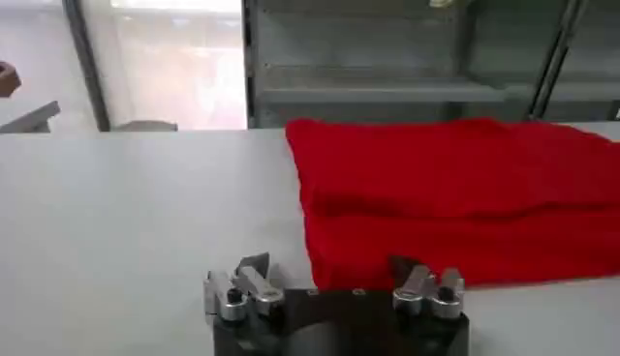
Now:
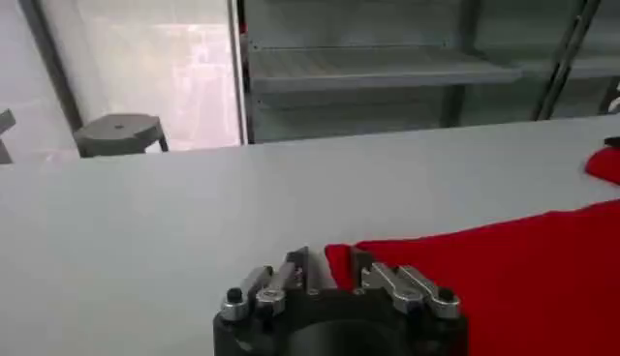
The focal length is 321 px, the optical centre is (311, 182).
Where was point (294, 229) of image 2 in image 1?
[256, 178]
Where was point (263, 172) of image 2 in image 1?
[244, 146]
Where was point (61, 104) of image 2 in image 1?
[94, 111]
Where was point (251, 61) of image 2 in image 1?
[259, 76]
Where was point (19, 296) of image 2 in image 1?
[65, 200]
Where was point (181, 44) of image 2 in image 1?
[202, 61]
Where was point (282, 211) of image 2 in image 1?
[250, 168]
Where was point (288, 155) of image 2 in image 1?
[266, 137]
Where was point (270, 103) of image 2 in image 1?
[278, 116]
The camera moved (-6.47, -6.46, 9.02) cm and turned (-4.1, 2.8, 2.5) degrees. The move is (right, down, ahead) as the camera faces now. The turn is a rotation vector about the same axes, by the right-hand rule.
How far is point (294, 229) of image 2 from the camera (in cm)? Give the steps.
Same point in image 1: (256, 178)
Lens distortion: small
Without the rotation = (256, 178) rotated by (4.1, -2.8, -2.5) degrees = (239, 158)
Disparity in y = 158 - 229 = -71 px
Pixels from centre = 158 - 182 = -24 px
Depth = (focal length * move down - pixels from centre * move ahead) / disparity = (321 * (-6.46) - (-24) * 9.02) / (-71) = (-2073.66 - (-216.48)) / (-71) = -1857.18 / (-71) = 26.2 cm
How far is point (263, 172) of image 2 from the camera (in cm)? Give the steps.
Same point in image 1: (244, 146)
Lens distortion: small
Without the rotation = (244, 146) rotated by (4.1, -2.8, -2.5) degrees = (225, 125)
Disparity in y = 125 - 172 = -47 px
Pixels from centre = 125 - 182 = -57 px
Depth = (focal length * move down - pixels from centre * move ahead) / disparity = (321 * (-6.46) - (-57) * 9.02) / (-47) = (-2073.66 - (-514.14)) / (-47) = -1559.52 / (-47) = 33.2 cm
